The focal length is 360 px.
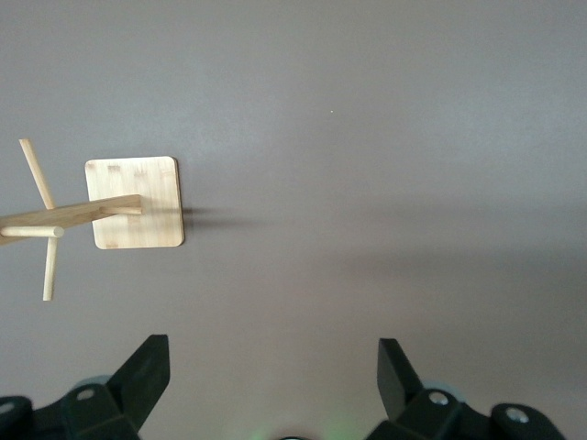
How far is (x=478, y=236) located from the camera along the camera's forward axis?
0.638 metres

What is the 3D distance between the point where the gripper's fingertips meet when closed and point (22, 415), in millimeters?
93

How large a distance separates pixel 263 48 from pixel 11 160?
491mm

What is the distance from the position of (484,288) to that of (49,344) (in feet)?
2.750

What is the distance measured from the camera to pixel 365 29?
0.585 m

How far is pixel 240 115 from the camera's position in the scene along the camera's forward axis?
24.05 inches

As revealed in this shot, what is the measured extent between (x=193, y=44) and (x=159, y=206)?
0.283m

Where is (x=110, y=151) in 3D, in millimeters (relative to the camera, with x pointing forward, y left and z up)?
(624, 328, 128)

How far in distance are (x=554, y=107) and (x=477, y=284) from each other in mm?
332

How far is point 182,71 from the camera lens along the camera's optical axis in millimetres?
601

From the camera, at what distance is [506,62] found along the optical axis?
590 mm

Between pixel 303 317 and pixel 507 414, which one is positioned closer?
pixel 507 414

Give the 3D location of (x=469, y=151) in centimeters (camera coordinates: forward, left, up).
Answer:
(61.5, -30.0, 12.6)

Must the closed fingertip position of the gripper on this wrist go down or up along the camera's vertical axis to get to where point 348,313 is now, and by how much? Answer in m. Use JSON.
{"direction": "down", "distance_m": 0.105}

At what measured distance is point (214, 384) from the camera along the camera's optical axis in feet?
2.277

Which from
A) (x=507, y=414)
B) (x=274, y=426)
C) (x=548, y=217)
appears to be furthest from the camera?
(x=274, y=426)

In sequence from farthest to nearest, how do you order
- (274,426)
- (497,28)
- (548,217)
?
1. (274,426)
2. (548,217)
3. (497,28)

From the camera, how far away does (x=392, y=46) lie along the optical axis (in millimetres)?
589

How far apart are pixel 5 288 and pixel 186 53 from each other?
554 millimetres

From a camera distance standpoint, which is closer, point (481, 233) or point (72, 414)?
point (72, 414)

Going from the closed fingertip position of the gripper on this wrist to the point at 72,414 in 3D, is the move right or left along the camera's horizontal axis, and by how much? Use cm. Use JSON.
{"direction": "left", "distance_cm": 5.5}

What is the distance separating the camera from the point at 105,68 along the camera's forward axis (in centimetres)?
60.2

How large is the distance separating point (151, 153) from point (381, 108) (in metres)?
0.406

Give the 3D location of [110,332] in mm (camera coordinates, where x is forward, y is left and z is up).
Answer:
(680, 358, -209)

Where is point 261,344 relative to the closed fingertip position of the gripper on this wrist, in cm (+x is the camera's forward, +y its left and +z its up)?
(51.4, 5.6, -16.8)

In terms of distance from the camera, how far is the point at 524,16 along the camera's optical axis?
0.579 m

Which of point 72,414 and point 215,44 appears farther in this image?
point 215,44
